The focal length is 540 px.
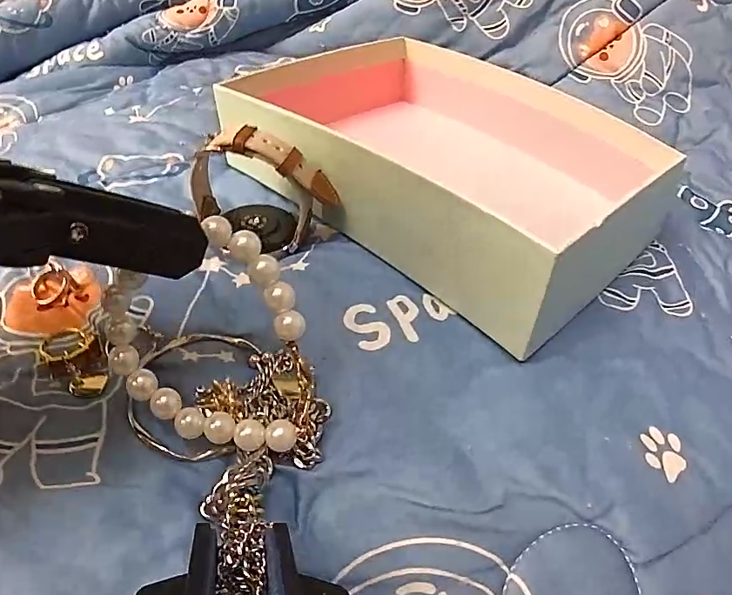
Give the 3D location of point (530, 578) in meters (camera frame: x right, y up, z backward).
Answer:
(0.052, -0.077, -0.135)

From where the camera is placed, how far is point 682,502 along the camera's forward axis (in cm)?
15.4

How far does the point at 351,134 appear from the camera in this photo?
323mm

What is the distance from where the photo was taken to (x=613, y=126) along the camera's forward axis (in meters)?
0.26

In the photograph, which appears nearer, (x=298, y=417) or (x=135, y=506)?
(x=135, y=506)

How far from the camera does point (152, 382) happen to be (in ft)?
0.51

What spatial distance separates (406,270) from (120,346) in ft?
0.38

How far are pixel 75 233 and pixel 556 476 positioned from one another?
156 mm

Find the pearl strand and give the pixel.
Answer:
[264,273]

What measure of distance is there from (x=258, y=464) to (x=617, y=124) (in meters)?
0.25

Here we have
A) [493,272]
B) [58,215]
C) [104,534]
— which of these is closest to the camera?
[58,215]

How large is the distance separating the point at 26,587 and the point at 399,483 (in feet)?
0.38

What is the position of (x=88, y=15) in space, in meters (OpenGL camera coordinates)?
(-0.222, 0.266, -0.384)

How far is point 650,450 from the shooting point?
16.7 centimetres

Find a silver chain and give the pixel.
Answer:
[238,535]

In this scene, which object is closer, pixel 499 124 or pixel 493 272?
pixel 493 272

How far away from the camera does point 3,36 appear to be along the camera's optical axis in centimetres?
34.8

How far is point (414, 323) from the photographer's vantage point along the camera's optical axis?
203 mm

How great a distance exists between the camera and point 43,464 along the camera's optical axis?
0.14 metres
